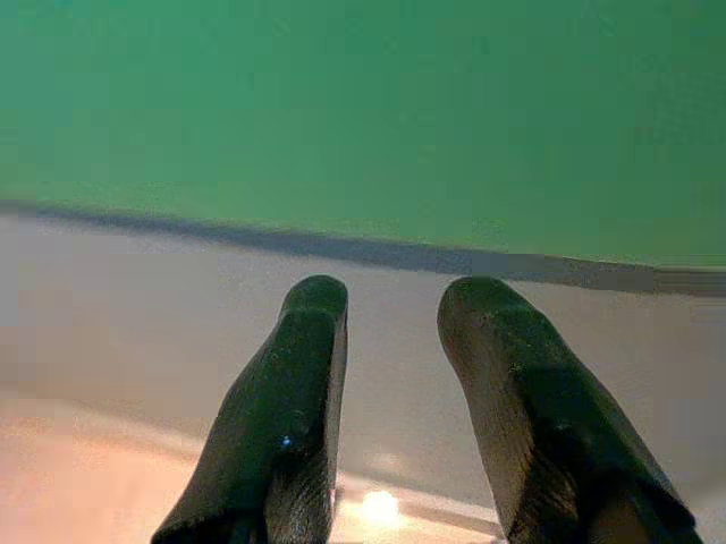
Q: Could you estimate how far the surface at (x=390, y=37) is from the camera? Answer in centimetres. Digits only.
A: 15.4
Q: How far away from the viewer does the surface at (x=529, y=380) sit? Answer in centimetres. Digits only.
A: 6.3
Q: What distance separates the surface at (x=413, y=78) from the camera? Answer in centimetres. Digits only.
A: 16.4
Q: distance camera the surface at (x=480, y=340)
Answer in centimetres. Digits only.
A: 7.7
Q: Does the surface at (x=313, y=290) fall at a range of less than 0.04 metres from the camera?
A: No
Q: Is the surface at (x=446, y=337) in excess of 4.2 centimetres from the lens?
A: Yes
